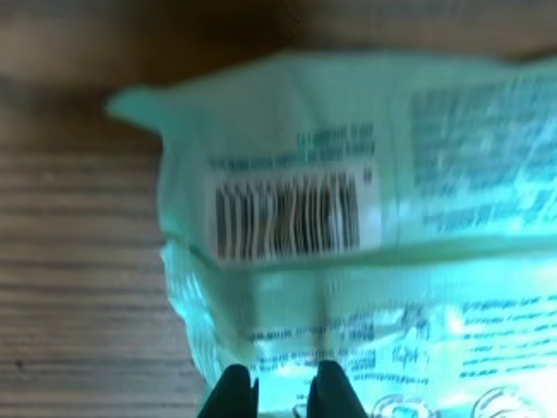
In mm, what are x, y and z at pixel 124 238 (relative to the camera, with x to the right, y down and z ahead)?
(-31, 6, 111)

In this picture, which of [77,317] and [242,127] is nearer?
[242,127]

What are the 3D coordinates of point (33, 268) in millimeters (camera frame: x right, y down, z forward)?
(-50, 12, 113)

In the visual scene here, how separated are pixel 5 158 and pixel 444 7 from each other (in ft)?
0.275

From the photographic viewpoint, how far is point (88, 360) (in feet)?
0.407

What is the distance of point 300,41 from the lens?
0.096m

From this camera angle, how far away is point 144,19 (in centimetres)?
9.4

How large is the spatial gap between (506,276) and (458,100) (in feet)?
0.102

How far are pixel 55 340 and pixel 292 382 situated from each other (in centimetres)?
5.5

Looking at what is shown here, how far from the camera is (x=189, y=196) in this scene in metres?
0.092

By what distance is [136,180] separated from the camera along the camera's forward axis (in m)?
0.106

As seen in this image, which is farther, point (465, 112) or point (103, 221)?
point (103, 221)

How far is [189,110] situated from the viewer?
0.298 ft

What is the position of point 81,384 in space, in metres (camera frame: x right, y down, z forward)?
(-0.045, 0.040, 0.127)

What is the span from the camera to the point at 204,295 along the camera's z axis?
98 mm

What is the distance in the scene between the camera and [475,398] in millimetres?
103

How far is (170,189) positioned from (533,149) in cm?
6.0

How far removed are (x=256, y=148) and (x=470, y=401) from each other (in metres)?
0.062

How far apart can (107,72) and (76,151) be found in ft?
0.054

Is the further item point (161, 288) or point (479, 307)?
point (161, 288)

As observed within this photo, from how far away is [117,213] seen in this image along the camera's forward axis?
0.357ft
